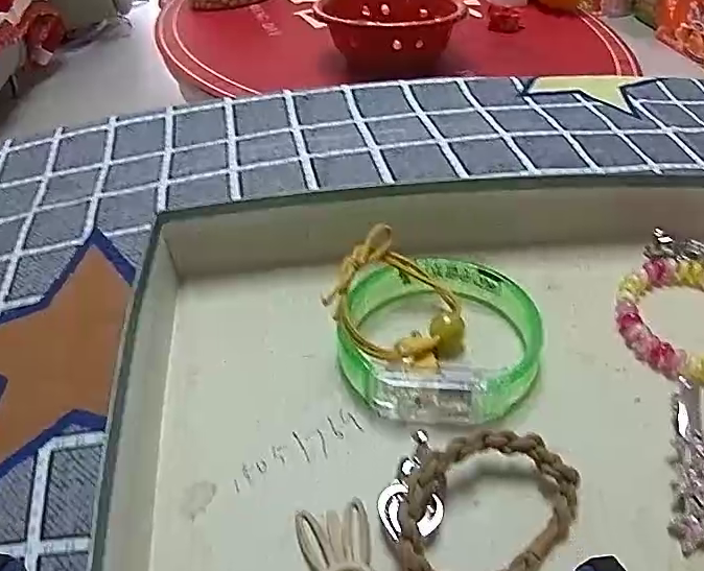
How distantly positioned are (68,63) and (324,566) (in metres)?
2.377

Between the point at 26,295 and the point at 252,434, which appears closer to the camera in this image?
the point at 252,434

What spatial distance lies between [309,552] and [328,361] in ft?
0.252

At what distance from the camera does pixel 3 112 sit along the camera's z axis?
1.853 meters

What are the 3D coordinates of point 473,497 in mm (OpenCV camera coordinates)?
(38, 64, 187)

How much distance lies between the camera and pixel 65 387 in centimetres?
23.2

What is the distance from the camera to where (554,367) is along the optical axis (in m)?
0.225

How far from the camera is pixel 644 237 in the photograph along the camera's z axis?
0.282m

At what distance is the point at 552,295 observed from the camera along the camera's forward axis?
10.03 inches

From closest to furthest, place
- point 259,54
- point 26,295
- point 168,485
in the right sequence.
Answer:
point 168,485, point 26,295, point 259,54

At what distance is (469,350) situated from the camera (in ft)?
0.767

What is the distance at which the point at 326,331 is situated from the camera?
24.5cm

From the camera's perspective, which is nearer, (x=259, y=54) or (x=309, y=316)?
(x=309, y=316)

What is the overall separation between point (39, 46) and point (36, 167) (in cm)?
190.7

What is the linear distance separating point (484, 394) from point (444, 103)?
10.09 inches

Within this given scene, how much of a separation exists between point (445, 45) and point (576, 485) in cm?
64.8

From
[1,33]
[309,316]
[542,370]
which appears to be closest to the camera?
[542,370]

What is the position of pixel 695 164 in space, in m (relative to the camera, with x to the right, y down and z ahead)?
(0.208, -0.079, 0.349)

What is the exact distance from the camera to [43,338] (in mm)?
254

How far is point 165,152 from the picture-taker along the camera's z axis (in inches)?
14.77

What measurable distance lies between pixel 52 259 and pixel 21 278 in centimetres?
1.9

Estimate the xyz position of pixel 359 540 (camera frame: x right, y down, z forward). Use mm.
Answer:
(3, 73, 177)

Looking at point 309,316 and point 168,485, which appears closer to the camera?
point 168,485
